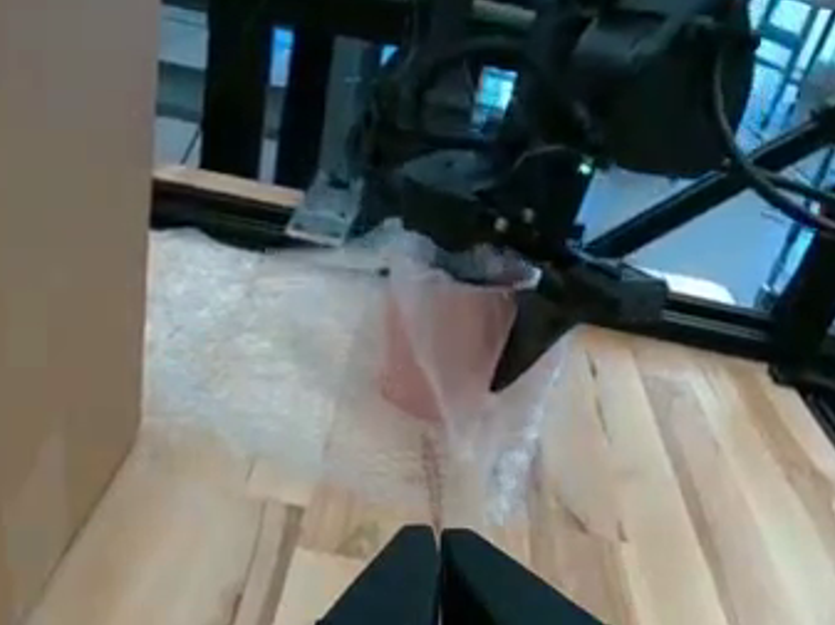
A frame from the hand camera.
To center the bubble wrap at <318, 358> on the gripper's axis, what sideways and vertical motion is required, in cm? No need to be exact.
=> Left 5 cm, down 9 cm.
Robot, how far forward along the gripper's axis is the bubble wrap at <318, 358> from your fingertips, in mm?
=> About 424 mm.
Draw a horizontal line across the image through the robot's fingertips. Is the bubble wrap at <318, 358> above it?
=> Yes.
